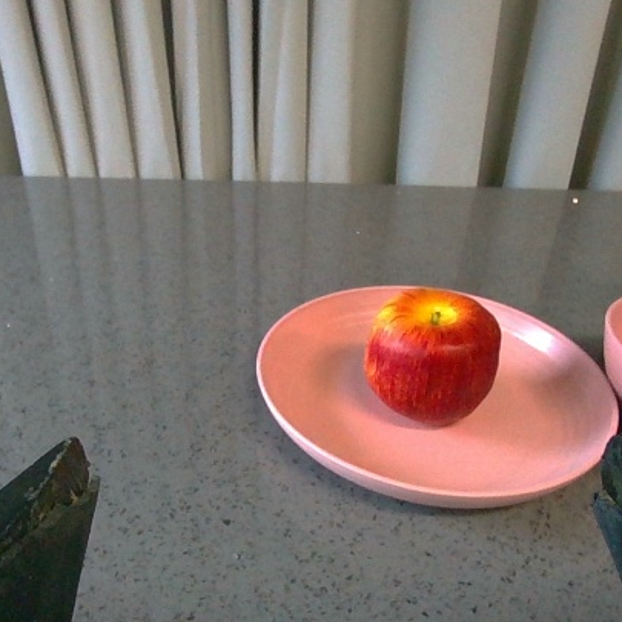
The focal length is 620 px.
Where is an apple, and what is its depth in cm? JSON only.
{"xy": [433, 357], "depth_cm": 30.0}
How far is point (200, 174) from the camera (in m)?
0.725
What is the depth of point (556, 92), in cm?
65.9
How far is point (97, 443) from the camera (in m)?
0.324
